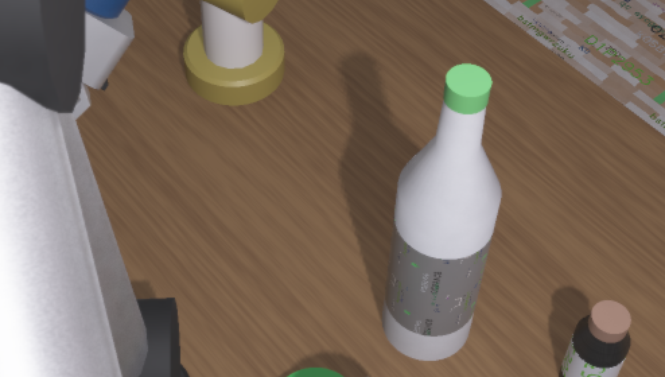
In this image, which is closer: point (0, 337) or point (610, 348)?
Point (0, 337).

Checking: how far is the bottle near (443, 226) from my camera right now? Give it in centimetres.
78.9cm.

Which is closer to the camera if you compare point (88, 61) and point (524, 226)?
Point (88, 61).

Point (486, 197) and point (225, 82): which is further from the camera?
Point (225, 82).

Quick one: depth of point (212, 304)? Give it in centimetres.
96.3cm.

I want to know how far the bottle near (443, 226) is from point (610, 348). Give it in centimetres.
17.8cm.

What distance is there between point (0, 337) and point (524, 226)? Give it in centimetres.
73.6cm.

